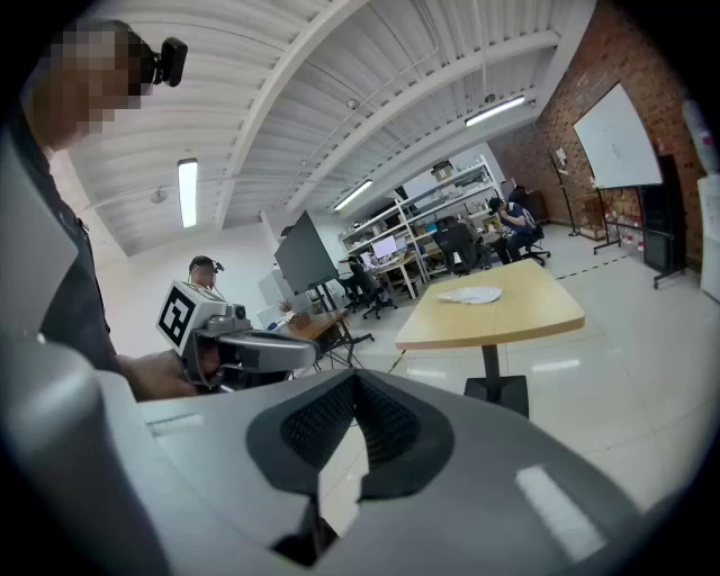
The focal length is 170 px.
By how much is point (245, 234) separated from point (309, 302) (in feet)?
5.993

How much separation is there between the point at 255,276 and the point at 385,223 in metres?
3.403

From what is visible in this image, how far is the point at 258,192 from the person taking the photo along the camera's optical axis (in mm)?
2470

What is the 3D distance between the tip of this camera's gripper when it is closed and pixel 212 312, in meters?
0.165

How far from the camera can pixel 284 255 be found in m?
2.136

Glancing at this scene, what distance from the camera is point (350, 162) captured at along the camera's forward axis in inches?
115.09

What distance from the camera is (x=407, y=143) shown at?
2.850 metres

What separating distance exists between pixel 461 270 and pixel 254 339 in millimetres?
2597

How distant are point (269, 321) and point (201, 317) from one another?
7.096 ft

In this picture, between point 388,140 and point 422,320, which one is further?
point 388,140

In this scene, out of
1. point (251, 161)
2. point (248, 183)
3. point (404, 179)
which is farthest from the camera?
point (404, 179)

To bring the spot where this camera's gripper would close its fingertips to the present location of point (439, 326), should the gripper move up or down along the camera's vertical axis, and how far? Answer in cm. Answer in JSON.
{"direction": "down", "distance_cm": 9.5}

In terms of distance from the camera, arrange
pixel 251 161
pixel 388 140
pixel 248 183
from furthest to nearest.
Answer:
pixel 388 140, pixel 248 183, pixel 251 161

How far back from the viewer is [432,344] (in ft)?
1.668

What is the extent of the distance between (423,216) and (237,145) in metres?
3.361

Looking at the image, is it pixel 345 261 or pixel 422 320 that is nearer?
pixel 422 320

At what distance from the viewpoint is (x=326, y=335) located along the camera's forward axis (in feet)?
8.377

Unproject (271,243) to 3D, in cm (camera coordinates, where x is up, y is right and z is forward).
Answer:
(85.2, -178.0, 317.5)

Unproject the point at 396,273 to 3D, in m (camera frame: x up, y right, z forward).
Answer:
(0.302, 0.965, 4.349)

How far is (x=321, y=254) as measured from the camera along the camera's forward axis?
1.586 m

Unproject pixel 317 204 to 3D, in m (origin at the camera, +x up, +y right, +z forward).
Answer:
(2.118, -1.083, 4.110)

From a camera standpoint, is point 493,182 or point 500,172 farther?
point 500,172

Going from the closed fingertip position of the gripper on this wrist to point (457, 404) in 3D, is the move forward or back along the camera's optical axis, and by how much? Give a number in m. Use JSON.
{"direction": "back", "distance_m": 0.041}

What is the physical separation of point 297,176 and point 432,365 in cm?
333.7

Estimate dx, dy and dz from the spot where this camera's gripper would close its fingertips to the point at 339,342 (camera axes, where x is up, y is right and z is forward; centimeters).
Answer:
(-76.9, -28.5, 225.7)

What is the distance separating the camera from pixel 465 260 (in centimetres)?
214.8

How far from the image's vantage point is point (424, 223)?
12.335ft
